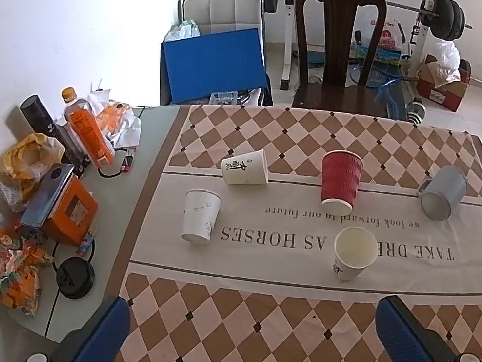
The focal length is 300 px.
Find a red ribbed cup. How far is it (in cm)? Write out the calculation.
Position in the image: (341, 181)
Edge pixels: (338, 215), (342, 150)
Span in pixels = √((342 − 338)² + (215 − 150)²) = 65 px
Actual span ≈ 12.9 cm
Distance from the camera = focal length × actual span / span in pixels = 300 × 12.9 / 65 = 59.5 cm
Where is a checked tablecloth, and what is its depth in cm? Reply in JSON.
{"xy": [297, 338], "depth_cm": 46.8}
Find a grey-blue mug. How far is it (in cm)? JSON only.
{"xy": [442, 191], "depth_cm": 51.7}
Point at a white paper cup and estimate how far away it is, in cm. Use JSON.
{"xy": [352, 253], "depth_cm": 47.7}
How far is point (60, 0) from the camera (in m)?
0.510
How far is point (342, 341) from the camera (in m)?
0.458
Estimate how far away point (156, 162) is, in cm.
70.6
